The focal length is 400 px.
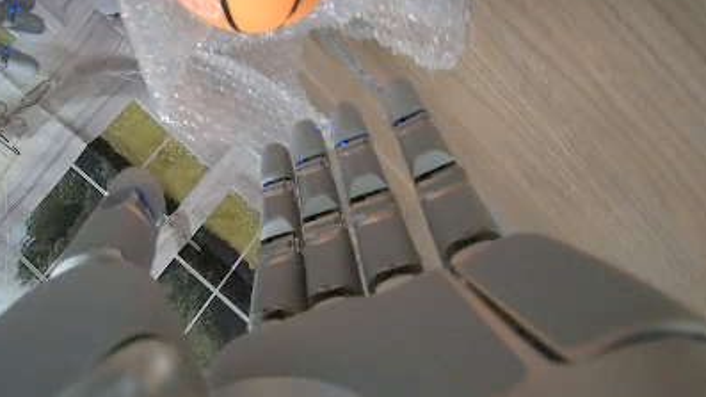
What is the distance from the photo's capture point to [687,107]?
8.53 inches

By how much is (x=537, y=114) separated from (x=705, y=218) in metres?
0.099

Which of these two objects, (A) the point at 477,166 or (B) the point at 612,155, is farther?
(A) the point at 477,166

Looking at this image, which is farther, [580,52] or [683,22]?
[580,52]

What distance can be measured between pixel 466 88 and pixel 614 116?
0.292ft

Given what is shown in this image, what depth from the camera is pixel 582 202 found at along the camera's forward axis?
0.315m

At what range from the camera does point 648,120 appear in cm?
23.4

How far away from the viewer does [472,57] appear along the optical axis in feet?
0.910

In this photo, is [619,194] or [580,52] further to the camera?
[619,194]

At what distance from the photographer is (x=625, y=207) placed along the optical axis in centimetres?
29.3

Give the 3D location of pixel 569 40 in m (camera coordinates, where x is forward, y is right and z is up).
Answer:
(0.226, 0.107, 0.074)

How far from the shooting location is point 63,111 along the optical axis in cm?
50.8

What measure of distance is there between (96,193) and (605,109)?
564 millimetres

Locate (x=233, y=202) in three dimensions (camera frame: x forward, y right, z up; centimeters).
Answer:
(57.3, -18.2, -0.5)

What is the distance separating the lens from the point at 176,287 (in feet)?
1.671

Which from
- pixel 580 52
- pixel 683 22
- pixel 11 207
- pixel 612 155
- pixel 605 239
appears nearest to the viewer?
pixel 683 22

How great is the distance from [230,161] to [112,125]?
0.178 metres

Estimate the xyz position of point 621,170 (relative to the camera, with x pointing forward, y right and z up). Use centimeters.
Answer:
(27.1, 15.7, 1.6)

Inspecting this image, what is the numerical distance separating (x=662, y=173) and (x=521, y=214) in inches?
5.15

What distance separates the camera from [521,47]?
24.7cm

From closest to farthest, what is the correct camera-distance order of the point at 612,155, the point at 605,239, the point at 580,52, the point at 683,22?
the point at 683,22 < the point at 580,52 < the point at 612,155 < the point at 605,239

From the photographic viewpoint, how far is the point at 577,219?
0.335 metres

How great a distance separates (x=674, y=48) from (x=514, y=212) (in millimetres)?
199
